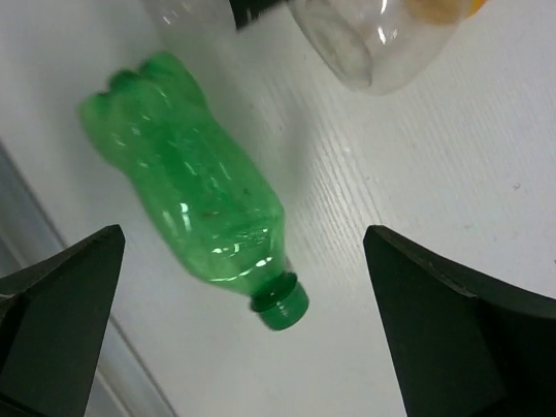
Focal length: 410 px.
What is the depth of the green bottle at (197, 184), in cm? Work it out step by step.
True size: about 15.8 cm
Endpoints: (116, 74), (297, 320)
Size in the image = sqrt((297 - 116)^2 + (320 - 74)^2) = 305 px
Depth = focal length * true size / size in the image = 410 * 15.8 / 305 = 21.2 cm
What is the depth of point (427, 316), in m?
0.097
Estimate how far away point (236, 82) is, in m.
0.235
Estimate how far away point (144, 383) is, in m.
0.272
